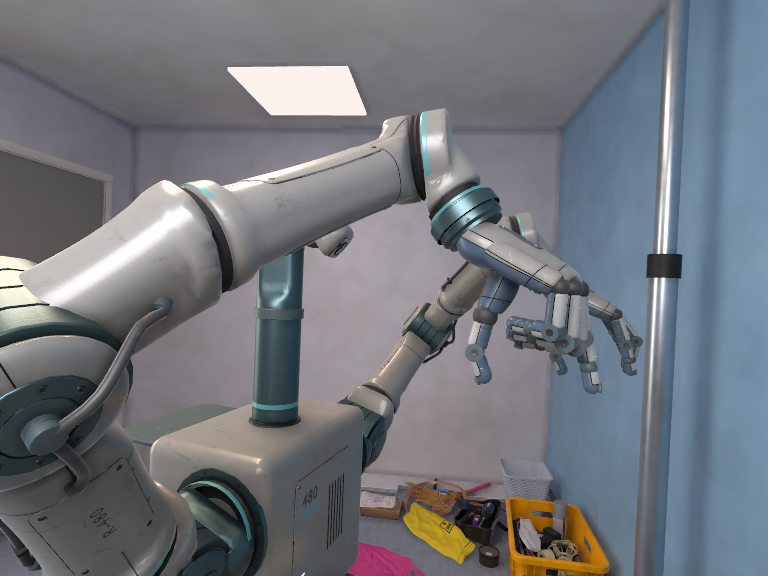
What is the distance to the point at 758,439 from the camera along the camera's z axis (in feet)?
3.739

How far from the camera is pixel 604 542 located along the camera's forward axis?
208.0cm

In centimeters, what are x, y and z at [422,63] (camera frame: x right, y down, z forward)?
(19.1, -111.1, 225.3)

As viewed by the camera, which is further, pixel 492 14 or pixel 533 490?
pixel 533 490

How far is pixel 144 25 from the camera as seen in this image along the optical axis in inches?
79.15

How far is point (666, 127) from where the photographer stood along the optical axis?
133.1cm

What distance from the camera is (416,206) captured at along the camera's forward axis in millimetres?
3224

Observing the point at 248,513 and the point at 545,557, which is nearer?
the point at 248,513

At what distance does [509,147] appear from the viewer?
3.149 meters

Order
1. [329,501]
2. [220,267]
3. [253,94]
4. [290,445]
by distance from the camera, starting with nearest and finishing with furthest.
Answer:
[220,267] < [290,445] < [329,501] < [253,94]

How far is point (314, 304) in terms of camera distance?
3313 mm

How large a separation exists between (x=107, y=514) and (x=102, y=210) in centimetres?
326.9

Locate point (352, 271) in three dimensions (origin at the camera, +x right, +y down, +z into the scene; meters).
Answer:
(-0.227, -0.119, 3.280)

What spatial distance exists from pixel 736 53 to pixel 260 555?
1682mm

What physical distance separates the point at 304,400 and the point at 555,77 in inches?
90.23

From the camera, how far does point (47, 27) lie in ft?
6.762

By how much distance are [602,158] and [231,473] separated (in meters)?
2.393

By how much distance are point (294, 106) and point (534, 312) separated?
2.082 meters

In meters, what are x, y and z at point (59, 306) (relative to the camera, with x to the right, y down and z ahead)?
(-0.150, 0.009, 0.211)

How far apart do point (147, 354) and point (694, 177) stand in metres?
3.543

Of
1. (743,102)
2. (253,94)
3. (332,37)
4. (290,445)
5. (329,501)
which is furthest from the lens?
(253,94)

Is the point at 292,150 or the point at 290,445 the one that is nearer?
the point at 290,445

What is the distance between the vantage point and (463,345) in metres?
3.199
